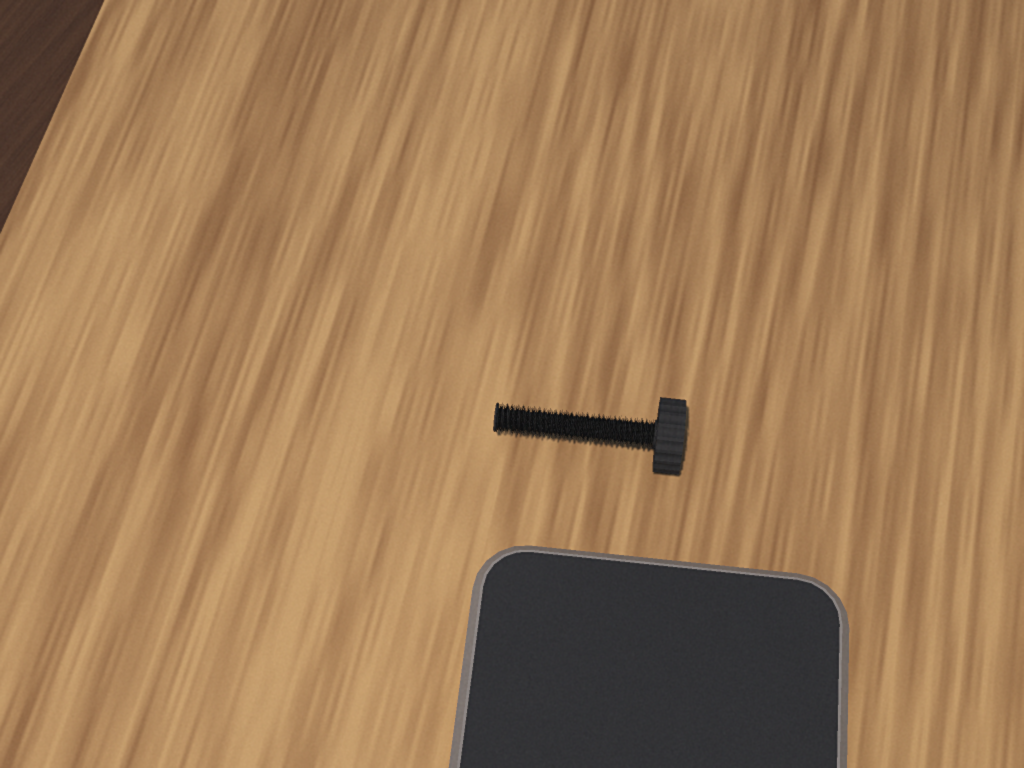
<question>what depth is the point at (457, 141) at
Reply in plain English.</question>
<answer>Approximately 0.364 m.</answer>
<question>So how far away from us is the bolt located at (609, 429) in this picture? Reply in plain English.</question>
<answer>0.320 m.</answer>
<question>How far off is the point at (547, 661) from whoever took this picture? Reply in plain English.</question>
<answer>Close to 0.299 m.</answer>
